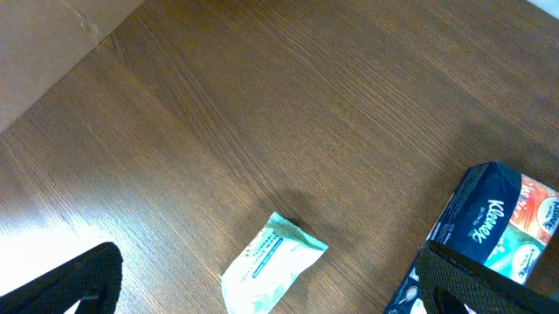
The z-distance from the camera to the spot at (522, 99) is 337 mm.
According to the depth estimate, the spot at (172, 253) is 345 mm from the camera.
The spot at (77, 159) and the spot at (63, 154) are 23 mm apart.
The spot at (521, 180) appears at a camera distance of 267 mm.
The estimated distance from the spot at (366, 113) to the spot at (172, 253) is 295 mm.
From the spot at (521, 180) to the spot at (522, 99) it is 131 mm.
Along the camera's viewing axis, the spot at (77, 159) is 384 mm out.
